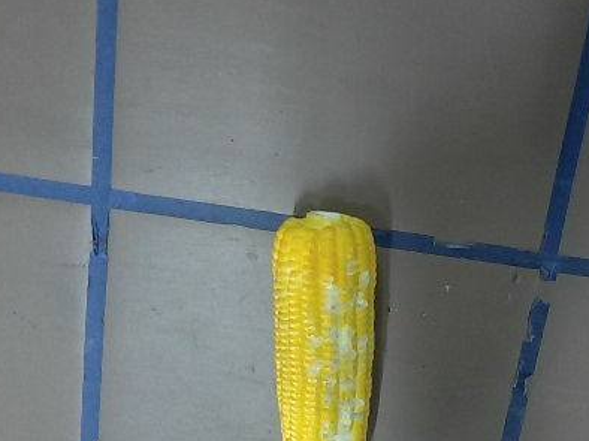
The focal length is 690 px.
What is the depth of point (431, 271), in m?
0.373
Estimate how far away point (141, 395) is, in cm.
39.3
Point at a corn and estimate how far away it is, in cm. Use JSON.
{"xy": [323, 254], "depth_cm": 32.1}
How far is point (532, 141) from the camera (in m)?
0.353
